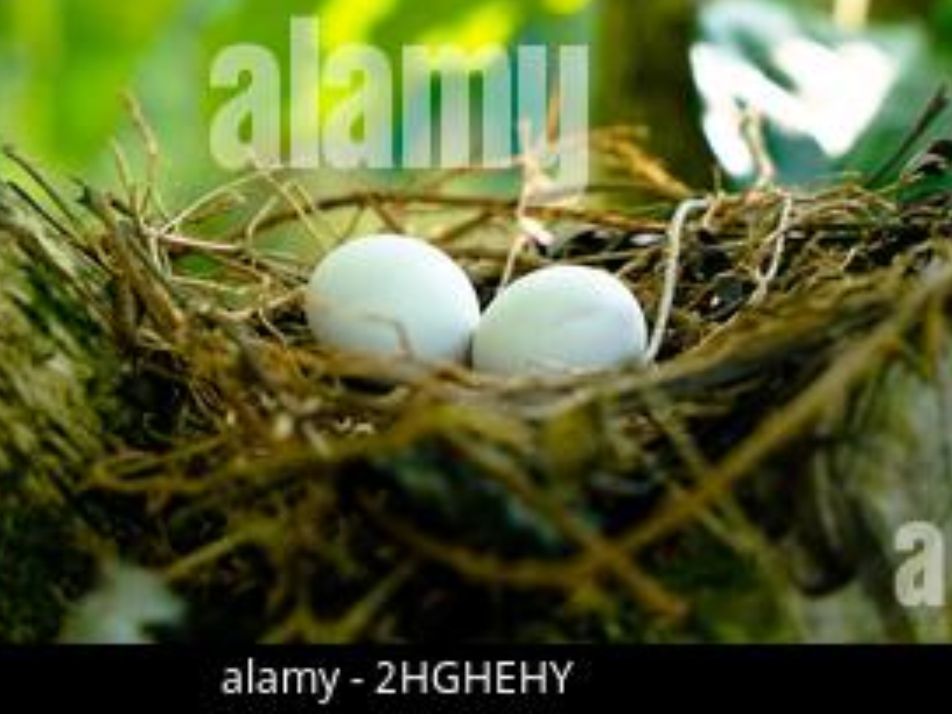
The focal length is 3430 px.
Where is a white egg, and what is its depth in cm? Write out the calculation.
Location: (561, 323)
Edge pixels: (477, 337), (642, 313)
Size in the image = √((642 - 477)² + (337 - 313)²) = 167 px
True size ≈ 2.8 cm
Depth = focal length × true size / size in the image = 3430 × 2.8 / 167 = 57.5 cm
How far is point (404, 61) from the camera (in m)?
0.95
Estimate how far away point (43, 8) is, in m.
1.13
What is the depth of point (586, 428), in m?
0.51
